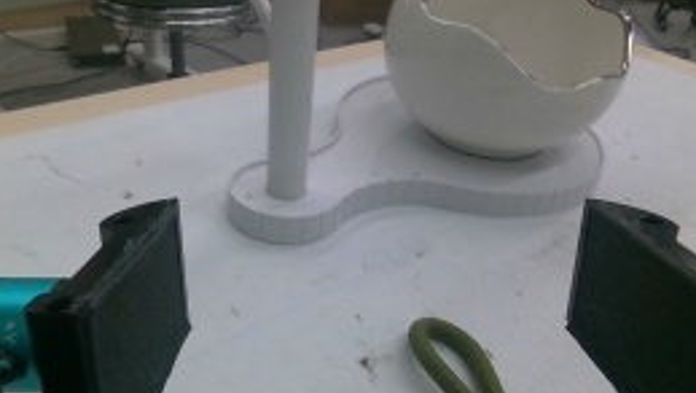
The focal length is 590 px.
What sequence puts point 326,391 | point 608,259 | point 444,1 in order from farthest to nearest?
1. point 444,1
2. point 326,391
3. point 608,259

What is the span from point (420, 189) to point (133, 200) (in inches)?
5.93

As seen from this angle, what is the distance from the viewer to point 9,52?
6.767 ft

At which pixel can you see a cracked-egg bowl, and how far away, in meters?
(503, 57), 0.286 meters

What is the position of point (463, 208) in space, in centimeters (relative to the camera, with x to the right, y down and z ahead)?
(6.2, 0.7, 31.7)

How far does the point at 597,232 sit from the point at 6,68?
2239mm

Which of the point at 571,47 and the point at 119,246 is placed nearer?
the point at 119,246

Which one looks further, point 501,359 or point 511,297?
point 511,297

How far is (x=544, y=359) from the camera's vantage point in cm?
23.3

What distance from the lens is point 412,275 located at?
0.269 meters

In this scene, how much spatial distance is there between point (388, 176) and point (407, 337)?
10.6 centimetres

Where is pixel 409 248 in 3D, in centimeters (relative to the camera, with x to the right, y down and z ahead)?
(3.0, 2.6, 28.6)

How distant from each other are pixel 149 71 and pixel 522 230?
1.922 metres

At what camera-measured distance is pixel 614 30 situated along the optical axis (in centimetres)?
34.1

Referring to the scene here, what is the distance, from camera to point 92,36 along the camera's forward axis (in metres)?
2.113

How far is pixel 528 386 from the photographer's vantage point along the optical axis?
0.221m

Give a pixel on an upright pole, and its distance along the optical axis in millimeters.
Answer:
(294, 41), 249 millimeters

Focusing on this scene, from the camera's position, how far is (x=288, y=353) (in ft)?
0.724

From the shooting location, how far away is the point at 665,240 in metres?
0.090
